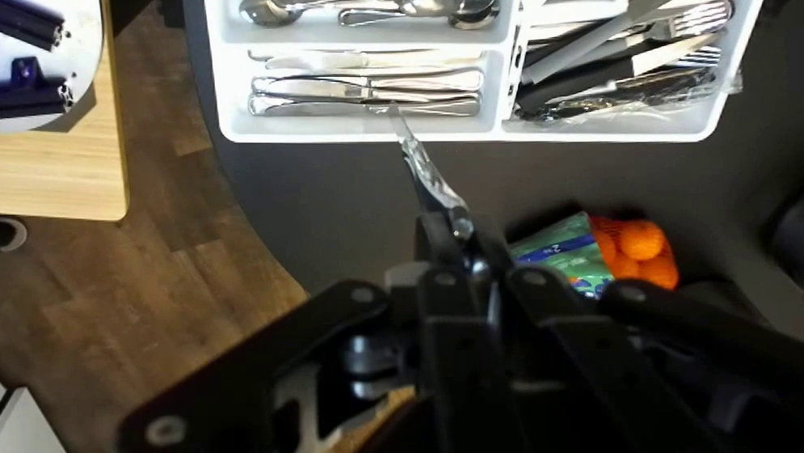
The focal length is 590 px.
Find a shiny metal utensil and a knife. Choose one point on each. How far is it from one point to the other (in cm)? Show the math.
Shiny metal utensil: pixel (265, 106), depth: about 61.4 cm
Knife: pixel (595, 74), depth: about 57.7 cm
Gap across the image: about 32.9 cm
Depth gap = 61.4 - 57.7 = 3.7 cm
Straight-line distance = sqrt(gap across the image^2 + depth gap^2) = sqrt(32.9^2 + 3.7^2) = 33.1 cm
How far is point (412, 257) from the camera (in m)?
0.740
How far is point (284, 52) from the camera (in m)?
0.580
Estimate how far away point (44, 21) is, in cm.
53.8
